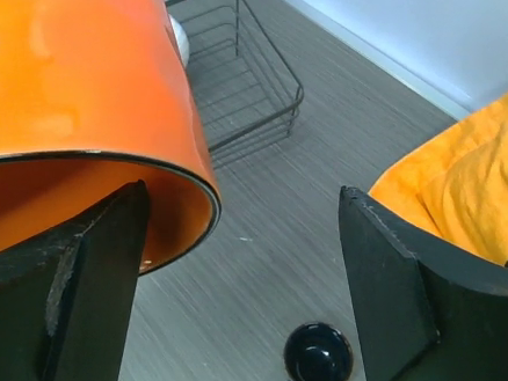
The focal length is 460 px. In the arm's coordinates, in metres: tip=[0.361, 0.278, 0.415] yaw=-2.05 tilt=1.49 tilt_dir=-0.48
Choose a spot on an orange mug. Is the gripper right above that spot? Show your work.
Orange mug: pixel (34, 90)
Going straight down, the gripper lands at: (278, 378)
Error right in the picture ≈ -0.034 m
Error up in the picture ≈ -0.013 m, ignoring height (the point only appears above the landing spot because of the viewpoint)
Picture right, in the arm's axes = (cos(yaw), sin(yaw)) = (cos(-2.05), sin(-2.05)) = (-0.461, -0.887)
Picture up, in the arm's axes = (-sin(yaw), cos(yaw)) = (0.887, -0.461)
Move = error right × picture right + error up × picture up = -0.034 × (-0.461, -0.887) + (-0.013) × (0.887, -0.461) = (0.004, 0.036) m
Goal = tip + move = (0.361, 0.278) + (0.004, 0.036) = (0.365, 0.314) m
Distance to move = √(0.004² + 0.036²) = 0.036 m
Lined up (within 0.02 m)? 0.036 ≥ 0.02, so no
